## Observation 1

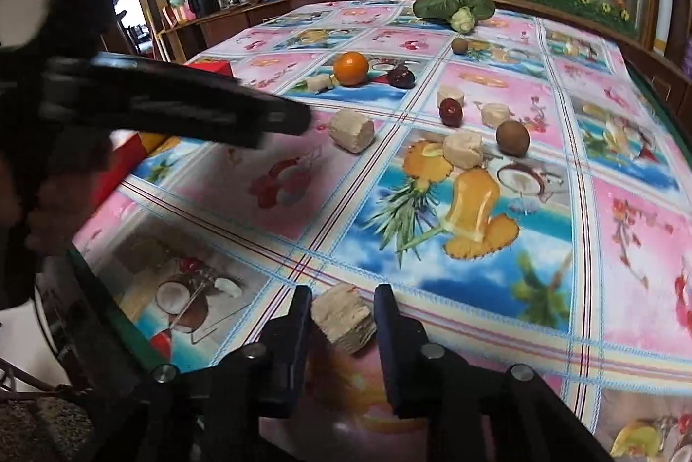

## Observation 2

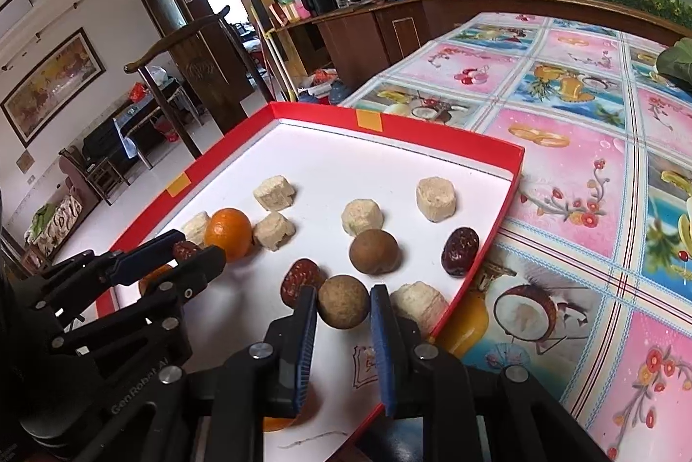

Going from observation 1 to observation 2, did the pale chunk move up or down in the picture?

up

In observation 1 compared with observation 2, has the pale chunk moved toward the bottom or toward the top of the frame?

toward the bottom

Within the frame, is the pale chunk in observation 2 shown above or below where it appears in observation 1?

above

